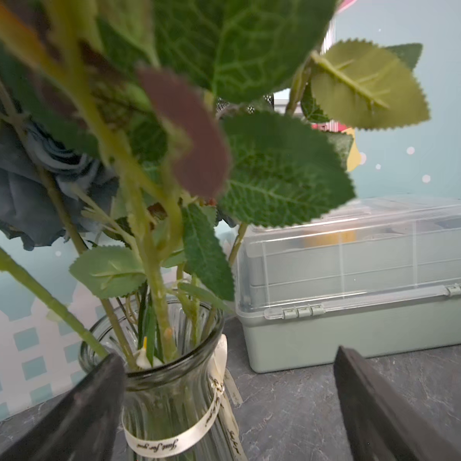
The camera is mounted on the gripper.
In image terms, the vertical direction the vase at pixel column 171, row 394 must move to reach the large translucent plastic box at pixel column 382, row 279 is up.
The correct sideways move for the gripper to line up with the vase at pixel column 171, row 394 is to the left.
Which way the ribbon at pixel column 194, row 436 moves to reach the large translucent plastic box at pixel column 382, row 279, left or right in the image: right.
